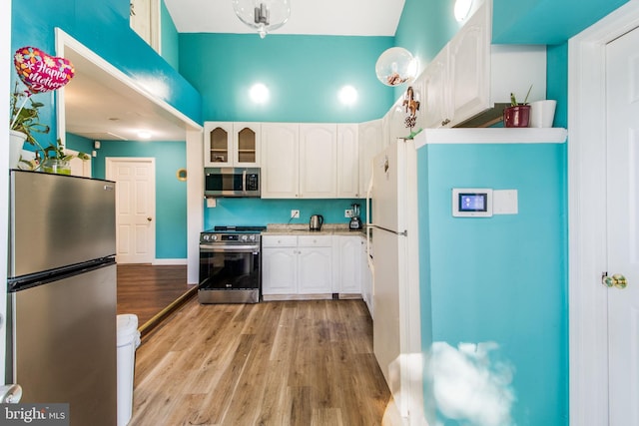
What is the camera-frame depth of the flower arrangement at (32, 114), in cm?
111.9
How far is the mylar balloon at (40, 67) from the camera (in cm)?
103.8
